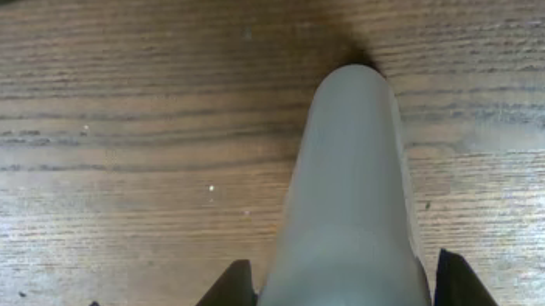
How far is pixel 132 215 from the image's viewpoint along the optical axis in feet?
0.643

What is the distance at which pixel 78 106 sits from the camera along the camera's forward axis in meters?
0.178

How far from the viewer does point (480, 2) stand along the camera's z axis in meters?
0.138

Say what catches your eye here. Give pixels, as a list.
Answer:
- white bottle (347,232)

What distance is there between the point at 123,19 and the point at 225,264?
0.098m

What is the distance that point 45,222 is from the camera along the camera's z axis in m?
0.205

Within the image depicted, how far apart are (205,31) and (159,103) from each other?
31 mm

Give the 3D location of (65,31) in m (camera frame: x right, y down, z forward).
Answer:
(-0.066, -0.039, 0.166)

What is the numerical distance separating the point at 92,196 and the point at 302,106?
3.45 inches

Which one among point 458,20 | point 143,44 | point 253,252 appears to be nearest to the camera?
point 458,20

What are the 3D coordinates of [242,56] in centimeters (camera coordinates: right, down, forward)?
(-0.9, -3.1, 15.9)

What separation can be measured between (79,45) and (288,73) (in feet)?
0.225

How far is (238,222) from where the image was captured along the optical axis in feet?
0.622

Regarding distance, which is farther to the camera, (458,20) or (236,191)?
(236,191)

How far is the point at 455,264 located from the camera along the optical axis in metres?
0.086

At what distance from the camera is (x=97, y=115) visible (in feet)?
0.587

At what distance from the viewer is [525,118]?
152 mm
